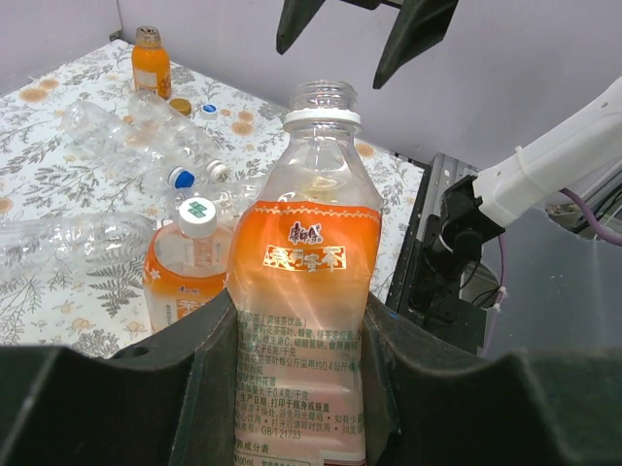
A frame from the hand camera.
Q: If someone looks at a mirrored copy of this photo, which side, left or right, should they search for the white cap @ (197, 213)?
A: right
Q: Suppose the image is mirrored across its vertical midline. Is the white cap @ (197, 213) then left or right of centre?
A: right
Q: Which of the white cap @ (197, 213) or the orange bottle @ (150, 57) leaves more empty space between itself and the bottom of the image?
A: the orange bottle
